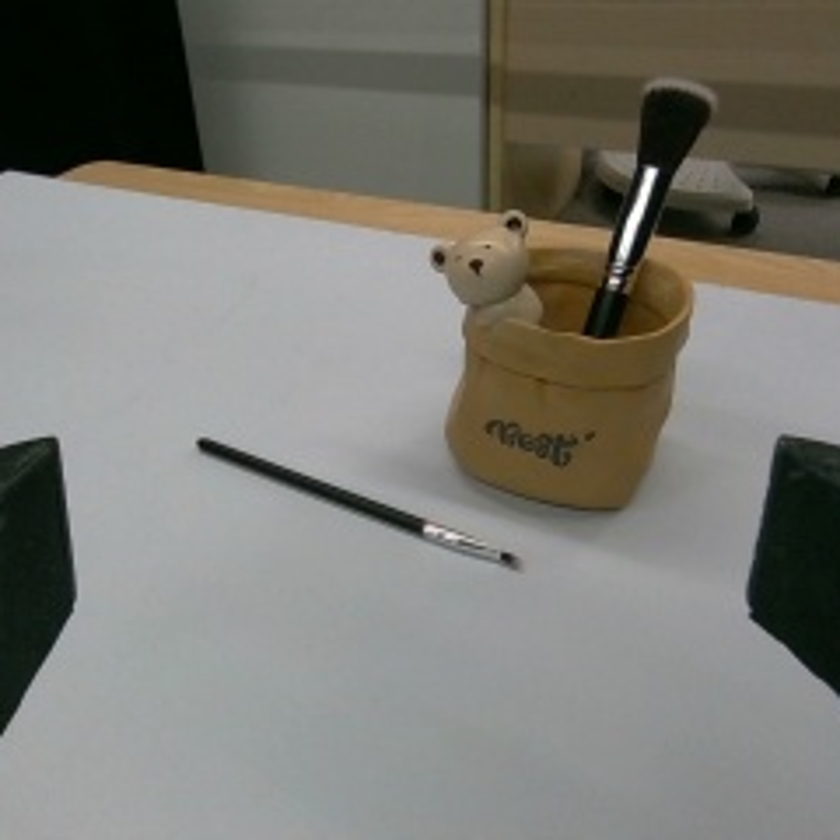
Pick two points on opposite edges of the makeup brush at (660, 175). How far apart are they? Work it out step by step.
Actual size ≈ 7.9 cm
Edges: (626, 309), (684, 82)
Apparent size = √((684 − 626)² + (309 − 82)²) = 234 px
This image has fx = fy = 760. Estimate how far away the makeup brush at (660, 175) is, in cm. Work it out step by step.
Distance = focal length × actual size ÷ apparent size = 760 × 7.9 ÷ 234 = 25.7 cm
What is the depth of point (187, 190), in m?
0.674
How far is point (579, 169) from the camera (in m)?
2.031
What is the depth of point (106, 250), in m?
0.530
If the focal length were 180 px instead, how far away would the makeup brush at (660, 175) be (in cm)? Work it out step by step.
Distance = focal length × actual size ÷ apparent size = 180 × 7.9 ÷ 234 = 6.1 cm
